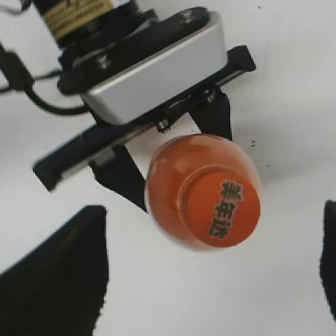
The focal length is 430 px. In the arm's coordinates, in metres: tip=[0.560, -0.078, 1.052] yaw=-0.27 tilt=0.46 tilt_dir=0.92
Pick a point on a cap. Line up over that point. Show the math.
Cap: at (221, 204)
Going straight down, the gripper lands at: (196, 214)
Error right in the image: about 0.009 m
Error up in the image: about 0.004 m
Image right, in the arm's axes = (cos(yaw), sin(yaw)) = (cos(-0.27), sin(-0.27)) = (0.964, -0.267)
Image up, in the arm's axes = (-sin(yaw), cos(yaw)) = (0.267, 0.964)
Move = error right * image right + error up * image up = 0.009 * (0.964, -0.267) + 0.004 * (0.267, 0.964) = (0.010, 0.001) m
Goal = tip + move = (0.560, -0.078) + (0.010, 0.001) = (0.570, -0.077) m
Length of the move = sqrt(0.010^2 + 0.001^2) = 0.010 m
Already lined up (within 0.02 m)? 0.010 < 0.02, so yes
